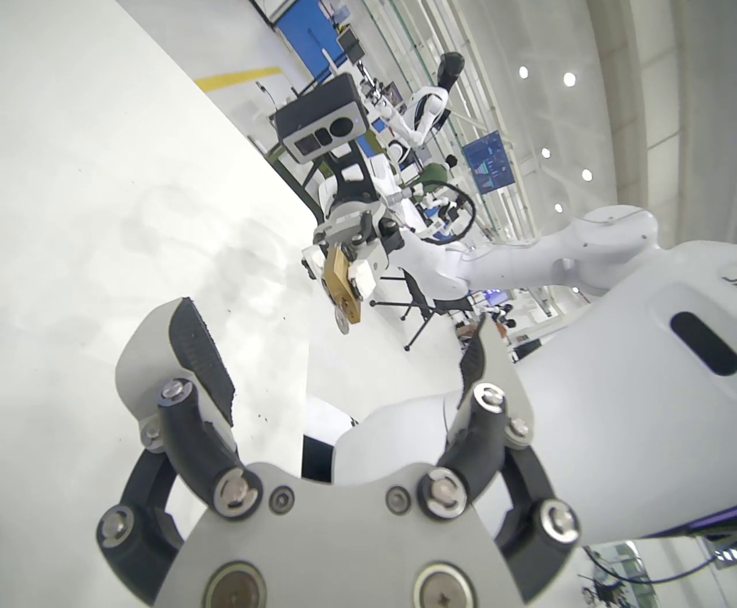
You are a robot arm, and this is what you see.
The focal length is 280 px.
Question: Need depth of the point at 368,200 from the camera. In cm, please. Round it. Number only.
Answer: 28

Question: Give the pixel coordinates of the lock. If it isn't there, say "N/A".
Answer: 339,278

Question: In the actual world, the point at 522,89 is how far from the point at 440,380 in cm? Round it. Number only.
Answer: 466

